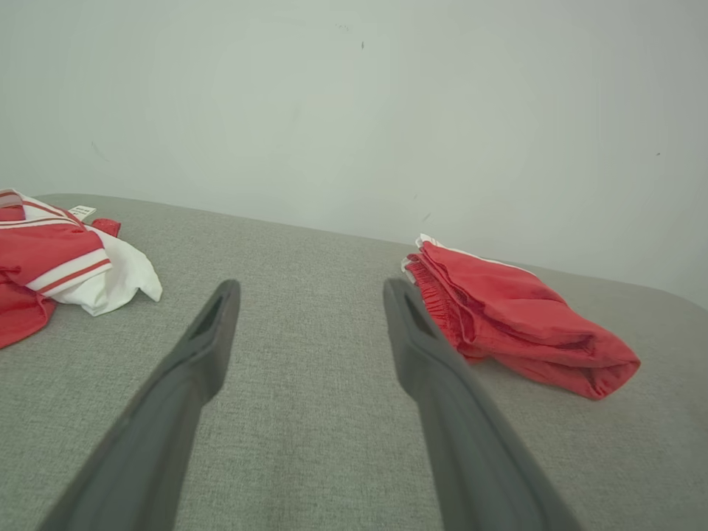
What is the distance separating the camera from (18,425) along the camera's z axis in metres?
0.16

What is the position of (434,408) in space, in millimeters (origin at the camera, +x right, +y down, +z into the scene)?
(16, 29, 73)

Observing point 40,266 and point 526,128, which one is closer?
point 40,266

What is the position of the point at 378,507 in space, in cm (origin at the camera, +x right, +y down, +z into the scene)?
(1.3, 12.8, 18.3)

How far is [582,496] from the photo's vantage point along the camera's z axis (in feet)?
0.73

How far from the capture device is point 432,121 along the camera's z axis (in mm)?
605

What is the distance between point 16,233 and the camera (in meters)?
0.23

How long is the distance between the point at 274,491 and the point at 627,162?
2.599 ft

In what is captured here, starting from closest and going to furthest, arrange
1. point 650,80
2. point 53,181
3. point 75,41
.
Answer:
1. point 75,41
2. point 53,181
3. point 650,80

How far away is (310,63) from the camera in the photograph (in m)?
0.54

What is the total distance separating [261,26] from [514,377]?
0.55 m

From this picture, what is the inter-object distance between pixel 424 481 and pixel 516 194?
0.60 m

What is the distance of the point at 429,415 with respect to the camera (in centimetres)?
7.6

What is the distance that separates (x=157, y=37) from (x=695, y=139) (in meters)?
0.92

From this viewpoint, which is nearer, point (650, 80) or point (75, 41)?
point (75, 41)

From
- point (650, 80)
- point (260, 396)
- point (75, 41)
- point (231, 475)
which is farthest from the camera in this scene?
point (650, 80)

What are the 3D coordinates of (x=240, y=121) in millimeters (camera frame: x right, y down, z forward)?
(-181, -231, 557)

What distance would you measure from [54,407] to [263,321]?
0.469 ft

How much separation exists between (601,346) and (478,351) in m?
0.09

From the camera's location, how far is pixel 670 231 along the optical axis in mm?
762

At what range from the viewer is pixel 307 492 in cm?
17.8

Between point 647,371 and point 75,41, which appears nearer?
point 647,371

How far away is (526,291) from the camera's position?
0.35 m
